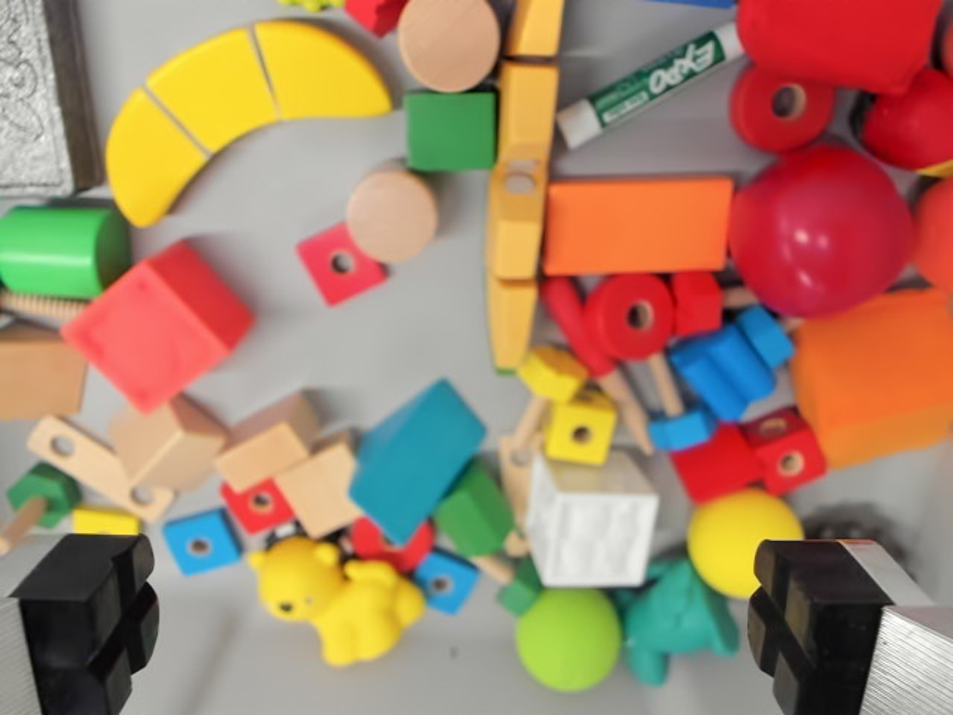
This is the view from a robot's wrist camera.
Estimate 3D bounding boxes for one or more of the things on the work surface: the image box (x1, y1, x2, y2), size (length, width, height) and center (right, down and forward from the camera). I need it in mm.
- red cube: [61, 241, 253, 413]; [59, 55, 51]; [-152, -18, 379] mm
- red cube: [670, 271, 722, 337]; [30, 21, 30]; [112, -30, 393] mm
- yellow ball: [688, 489, 804, 599]; [58, 42, 56]; [141, 92, 423] mm
- red cube: [670, 425, 761, 503]; [40, 27, 38]; [130, 55, 419] mm
- red cube: [742, 408, 826, 495]; [36, 34, 31]; [170, 50, 422] mm
- lime green ball: [515, 590, 622, 693]; [56, 53, 55]; [52, 152, 441] mm
- yellow animal figurine: [249, 536, 426, 666]; [84, 67, 40]; [-78, 130, 437] mm

